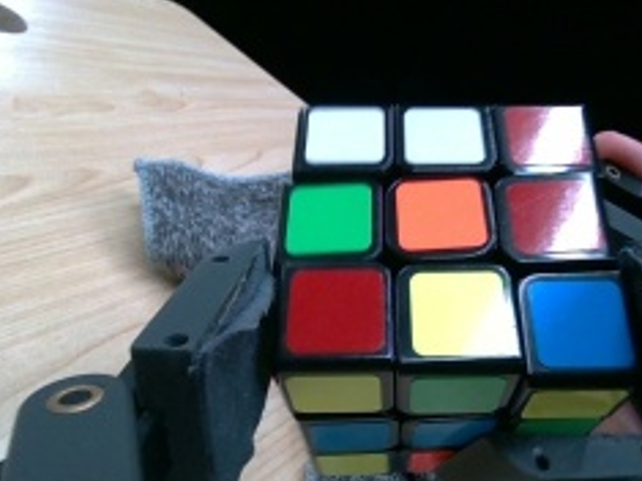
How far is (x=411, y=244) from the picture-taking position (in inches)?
3.55

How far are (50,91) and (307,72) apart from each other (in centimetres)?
109.6

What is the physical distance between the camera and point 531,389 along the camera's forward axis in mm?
80

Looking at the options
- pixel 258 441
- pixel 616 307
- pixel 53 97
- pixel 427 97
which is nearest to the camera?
pixel 616 307

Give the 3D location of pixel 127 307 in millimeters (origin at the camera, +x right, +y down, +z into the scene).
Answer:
(-78, 28, 251)

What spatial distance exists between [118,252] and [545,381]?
23.3 cm

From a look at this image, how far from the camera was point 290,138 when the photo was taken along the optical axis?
1.613 feet

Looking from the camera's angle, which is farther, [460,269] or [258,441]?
[258,441]

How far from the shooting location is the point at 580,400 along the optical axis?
0.266ft

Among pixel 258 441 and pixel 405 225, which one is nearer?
pixel 405 225

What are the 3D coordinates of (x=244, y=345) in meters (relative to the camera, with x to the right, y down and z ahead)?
(-0.010, 0.014, 0.082)

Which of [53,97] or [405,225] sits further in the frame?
[53,97]

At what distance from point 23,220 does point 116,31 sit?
276mm

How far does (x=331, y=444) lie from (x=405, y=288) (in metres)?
0.041

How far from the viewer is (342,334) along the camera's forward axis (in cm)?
8.5

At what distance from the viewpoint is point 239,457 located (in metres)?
0.084

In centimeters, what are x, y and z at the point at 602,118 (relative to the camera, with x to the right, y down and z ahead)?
(53.0, -22.9, 107.6)

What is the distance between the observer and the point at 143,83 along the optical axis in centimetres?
43.6

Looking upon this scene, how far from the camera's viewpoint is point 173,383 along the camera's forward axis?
7.3 centimetres

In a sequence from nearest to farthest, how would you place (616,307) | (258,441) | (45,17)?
(616,307) < (258,441) < (45,17)

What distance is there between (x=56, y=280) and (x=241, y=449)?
0.608 ft

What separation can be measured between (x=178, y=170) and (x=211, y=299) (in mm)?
217

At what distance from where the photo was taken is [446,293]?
0.086 m
